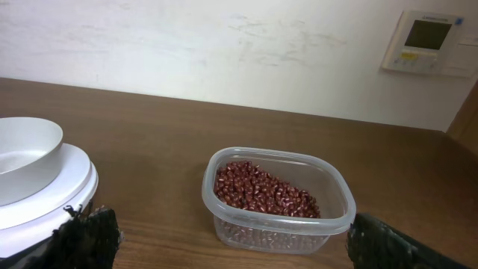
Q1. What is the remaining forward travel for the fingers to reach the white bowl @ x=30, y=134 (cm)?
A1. Looks like 20.3cm.

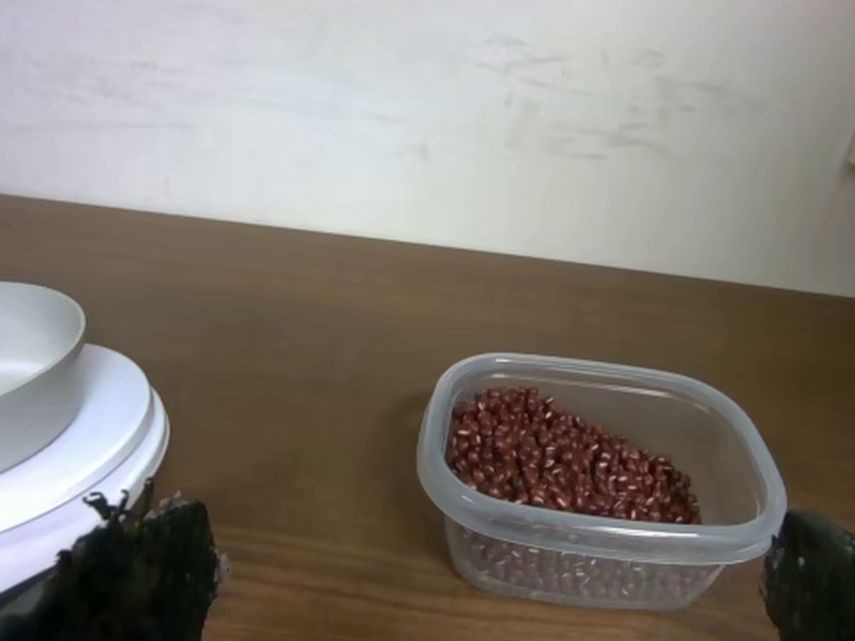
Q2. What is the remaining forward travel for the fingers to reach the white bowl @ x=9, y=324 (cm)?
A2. Looks like 20.3cm.

